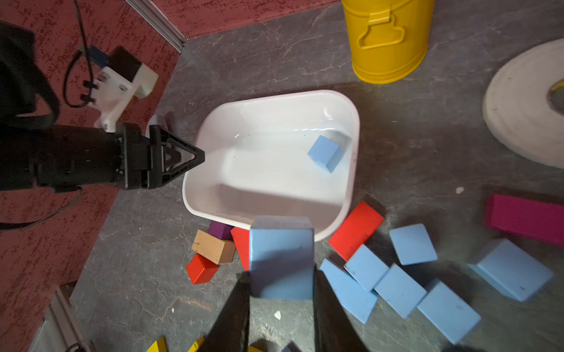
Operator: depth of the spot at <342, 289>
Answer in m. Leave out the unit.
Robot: 0.209
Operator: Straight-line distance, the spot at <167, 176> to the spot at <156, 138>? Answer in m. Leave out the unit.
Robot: 0.042
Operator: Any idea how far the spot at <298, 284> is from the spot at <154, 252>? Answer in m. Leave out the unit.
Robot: 0.395
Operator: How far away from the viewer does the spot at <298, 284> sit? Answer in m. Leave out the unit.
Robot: 0.090
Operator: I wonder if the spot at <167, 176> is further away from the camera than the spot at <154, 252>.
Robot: no
